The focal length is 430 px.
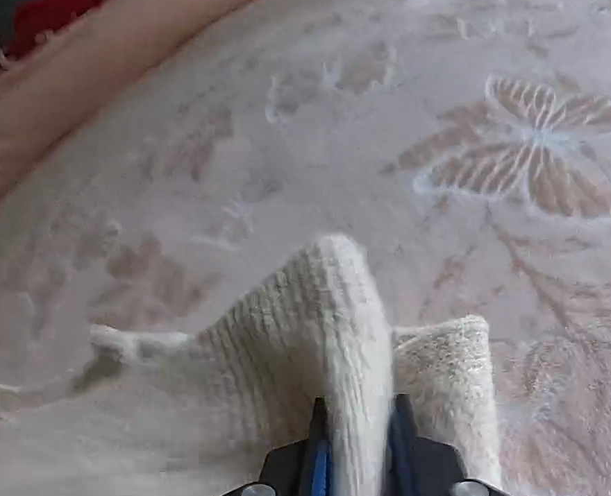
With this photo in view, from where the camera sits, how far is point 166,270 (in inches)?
11.15

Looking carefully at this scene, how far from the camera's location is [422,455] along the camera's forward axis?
8.6 centimetres

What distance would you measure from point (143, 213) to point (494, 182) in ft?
0.920

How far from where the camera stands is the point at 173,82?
1.966 feet

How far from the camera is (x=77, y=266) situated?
361 mm

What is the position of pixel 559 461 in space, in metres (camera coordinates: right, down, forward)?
(0.084, 0.070, 0.112)

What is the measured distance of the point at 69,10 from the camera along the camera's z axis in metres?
1.009

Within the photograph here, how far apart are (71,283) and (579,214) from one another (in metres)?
0.383

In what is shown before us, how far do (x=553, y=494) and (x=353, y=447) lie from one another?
76mm

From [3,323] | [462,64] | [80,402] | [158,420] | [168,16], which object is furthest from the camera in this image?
[168,16]

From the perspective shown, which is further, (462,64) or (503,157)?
(462,64)

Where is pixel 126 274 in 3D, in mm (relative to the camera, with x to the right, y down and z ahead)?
(-137, 16, 307)

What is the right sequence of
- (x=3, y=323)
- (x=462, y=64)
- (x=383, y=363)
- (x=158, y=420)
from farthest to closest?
(x=3, y=323)
(x=462, y=64)
(x=158, y=420)
(x=383, y=363)

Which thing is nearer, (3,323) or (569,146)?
(569,146)

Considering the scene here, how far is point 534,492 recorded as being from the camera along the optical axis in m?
0.109

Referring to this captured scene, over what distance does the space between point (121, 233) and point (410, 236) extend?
0.844ft

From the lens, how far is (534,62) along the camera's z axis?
0.262 meters

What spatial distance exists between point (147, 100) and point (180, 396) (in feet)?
1.779

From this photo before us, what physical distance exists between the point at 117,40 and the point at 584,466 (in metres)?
0.939

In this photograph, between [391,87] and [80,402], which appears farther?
[391,87]

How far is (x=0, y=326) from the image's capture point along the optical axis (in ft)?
1.279

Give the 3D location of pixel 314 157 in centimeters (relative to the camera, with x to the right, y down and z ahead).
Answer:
(0.6, -6.2, 28.8)

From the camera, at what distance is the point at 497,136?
226 mm
